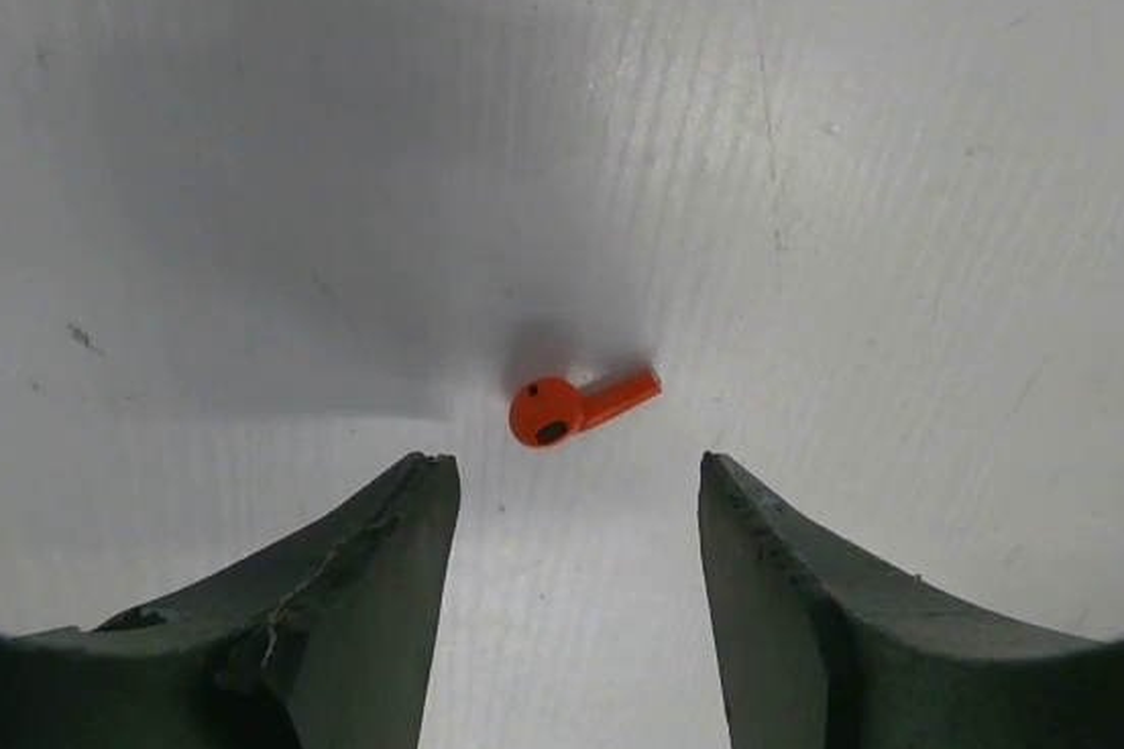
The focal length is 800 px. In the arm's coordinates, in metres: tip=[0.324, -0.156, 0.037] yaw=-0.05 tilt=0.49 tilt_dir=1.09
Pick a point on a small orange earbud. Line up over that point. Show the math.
Small orange earbud: at (550, 410)
Spot straight below the gripper: (559, 438)
Error right in the picture ≈ -0.001 m
Error up in the picture ≈ 0.005 m
Picture right, in the arm's axes = (cos(yaw), sin(yaw)) = (cos(-0.05), sin(-0.05)) = (0.999, -0.050)
Picture up, in the arm's axes = (-sin(yaw), cos(yaw)) = (0.050, 0.999)
Move = error right * picture right + error up * picture up = -0.001 * (0.999, -0.050) + 0.005 * (0.050, 0.999) = (-0.001, 0.005) m
New position = tip + move = (0.324, -0.156) + (-0.001, 0.005) = (0.323, -0.151) m
Length of the move = sqrt((-0.001)^2 + 0.005^2) = 0.005 m
Already lined up (within 0.02 m)? 0.005 < 0.02, so yes
